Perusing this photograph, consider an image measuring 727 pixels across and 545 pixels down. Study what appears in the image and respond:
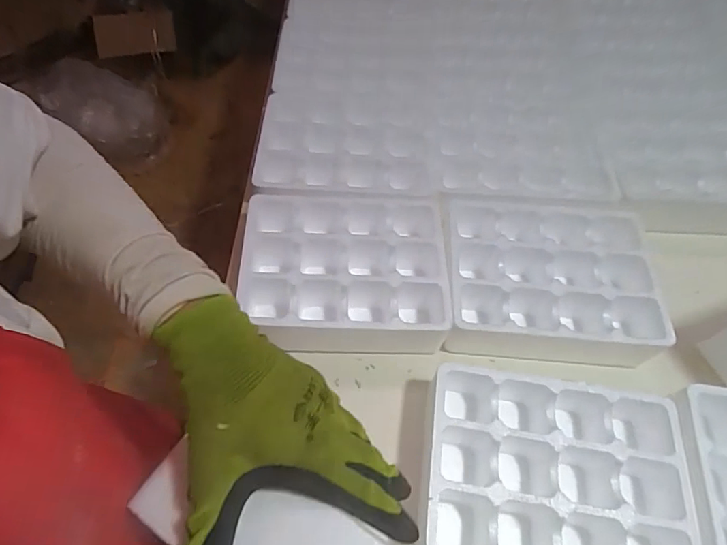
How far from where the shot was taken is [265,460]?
0.26m

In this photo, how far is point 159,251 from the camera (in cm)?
29.3

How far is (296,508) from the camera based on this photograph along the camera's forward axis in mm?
281

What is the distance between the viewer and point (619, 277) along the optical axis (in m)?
0.58

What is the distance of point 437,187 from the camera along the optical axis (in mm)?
641

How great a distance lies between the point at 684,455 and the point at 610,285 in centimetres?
19.2

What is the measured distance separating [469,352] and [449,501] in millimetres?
171

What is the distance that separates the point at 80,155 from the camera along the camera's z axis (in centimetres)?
32.1

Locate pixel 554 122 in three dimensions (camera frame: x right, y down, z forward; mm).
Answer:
(284, -224, 732)

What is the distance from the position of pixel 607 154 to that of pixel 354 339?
1.452 feet

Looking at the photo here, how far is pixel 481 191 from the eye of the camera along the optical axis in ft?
2.11

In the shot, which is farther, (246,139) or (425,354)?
(246,139)

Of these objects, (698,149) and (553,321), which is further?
(698,149)

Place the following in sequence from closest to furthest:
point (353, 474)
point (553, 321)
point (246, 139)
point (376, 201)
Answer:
point (353, 474), point (553, 321), point (376, 201), point (246, 139)

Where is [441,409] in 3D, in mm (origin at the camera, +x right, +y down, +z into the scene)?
(78, 138, 492)

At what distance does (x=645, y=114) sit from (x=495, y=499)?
1.999 feet

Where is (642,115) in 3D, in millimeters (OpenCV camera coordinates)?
(416, -234, 740)

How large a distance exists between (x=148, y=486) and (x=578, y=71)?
0.81 meters

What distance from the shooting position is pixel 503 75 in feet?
2.48

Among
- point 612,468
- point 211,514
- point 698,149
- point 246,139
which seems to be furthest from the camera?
point 246,139

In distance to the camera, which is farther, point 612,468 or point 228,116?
point 228,116

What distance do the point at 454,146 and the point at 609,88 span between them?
28.2cm

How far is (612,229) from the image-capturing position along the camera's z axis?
24.38 inches
